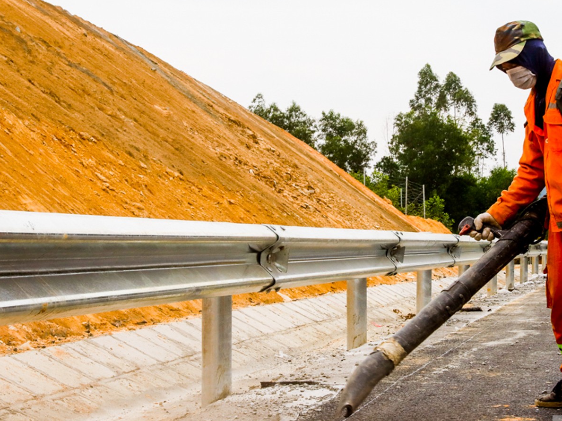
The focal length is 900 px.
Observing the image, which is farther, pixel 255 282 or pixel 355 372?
pixel 255 282

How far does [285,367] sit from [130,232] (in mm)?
2773

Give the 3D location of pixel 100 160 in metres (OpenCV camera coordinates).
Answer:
(-2.86, -0.79, 14.32)

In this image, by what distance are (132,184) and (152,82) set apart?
37.0 ft

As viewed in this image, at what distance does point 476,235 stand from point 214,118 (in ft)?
66.6

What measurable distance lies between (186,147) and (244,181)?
4.68ft

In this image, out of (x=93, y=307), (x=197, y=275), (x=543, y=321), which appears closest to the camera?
(x=93, y=307)

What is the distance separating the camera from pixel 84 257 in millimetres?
3550

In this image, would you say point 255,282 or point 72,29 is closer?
point 255,282

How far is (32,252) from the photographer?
10.6 ft

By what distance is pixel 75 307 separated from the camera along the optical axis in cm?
346

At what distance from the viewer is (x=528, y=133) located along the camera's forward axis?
5.08 metres

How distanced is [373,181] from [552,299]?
51873 mm

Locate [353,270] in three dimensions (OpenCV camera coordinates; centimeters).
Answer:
(52, 43, 641)

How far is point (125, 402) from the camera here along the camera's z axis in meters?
5.13

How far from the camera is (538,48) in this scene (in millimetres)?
4589

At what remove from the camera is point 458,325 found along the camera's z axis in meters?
8.14

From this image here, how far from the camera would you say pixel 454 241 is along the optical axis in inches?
364

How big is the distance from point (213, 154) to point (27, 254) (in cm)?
1713

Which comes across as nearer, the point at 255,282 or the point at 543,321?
the point at 255,282

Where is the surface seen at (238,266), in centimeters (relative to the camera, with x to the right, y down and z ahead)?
(-22, 30, 482)

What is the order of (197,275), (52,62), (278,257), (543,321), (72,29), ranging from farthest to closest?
(72,29)
(52,62)
(543,321)
(278,257)
(197,275)

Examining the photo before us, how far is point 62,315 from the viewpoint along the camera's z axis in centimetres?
343
